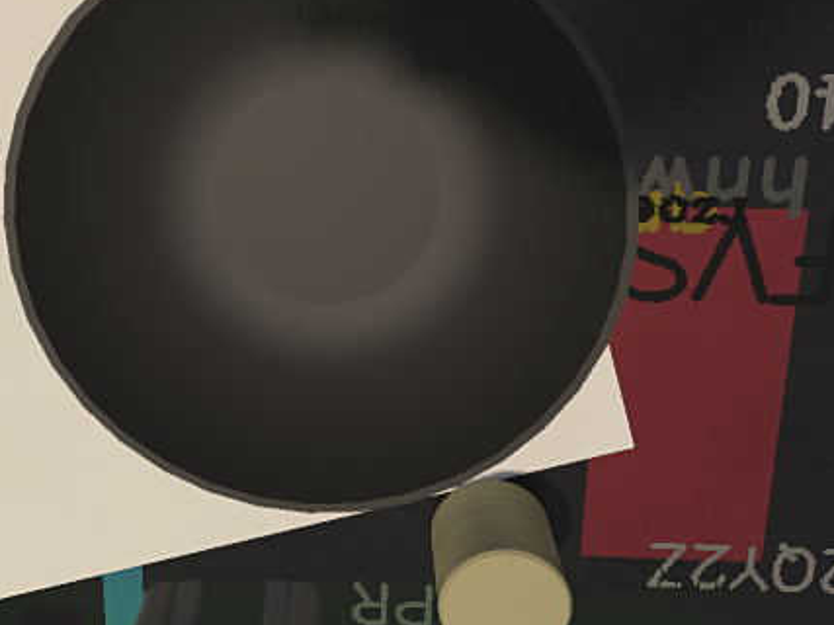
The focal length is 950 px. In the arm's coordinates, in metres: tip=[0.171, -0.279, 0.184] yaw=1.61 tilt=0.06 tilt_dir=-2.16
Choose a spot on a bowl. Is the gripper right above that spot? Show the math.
Bowl: at (321, 206)
Going straight down, the gripper lands at: (328, 166)
Error right in the image ≈ -0.003 m
Error up in the image ≈ -0.013 m
Image right, in the arm's axes = (cos(yaw), sin(yaw)) = (cos(1.61), sin(1.61)) = (-0.039, 0.999)
Image up, in the arm's axes = (-sin(yaw), cos(yaw)) = (-0.999, -0.039)
Move = error right × image right + error up × image up = -0.003 × (-0.039, 0.999) + (-0.013) × (-0.999, -0.039) = (0.013, -0.002) m
Goal = tip + move = (0.171, -0.279) + (0.013, -0.002) = (0.184, -0.281) m
Distance to move = √(0.013² + (-0.002)²) = 0.013 m
Lined up (within 0.02 m)? 0.013 < 0.02, so yes
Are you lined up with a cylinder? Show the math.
Cylinder: at (499, 573)
Going straight down, the gripper lands at: (328, 166)
Error right in the image ≈ 0.052 m
Error up in the image ≈ -0.116 m
Image right, in the arm's axes = (cos(yaw), sin(yaw)) = (cos(1.61), sin(1.61)) = (-0.039, 0.999)
Image up, in the arm's axes = (-sin(yaw), cos(yaw)) = (-0.999, -0.039)
Move = error right × image right + error up × image up = 0.052 × (-0.039, 0.999) + (-0.116) × (-0.999, -0.039) = (0.114, 0.056) m
Goal = tip + move = (0.171, -0.279) + (0.114, 0.056) = (0.285, -0.223) m
Distance to move = √(0.114² + 0.056²) = 0.127 m
Lined up (within 0.02 m)? 0.127 ≥ 0.02, so no
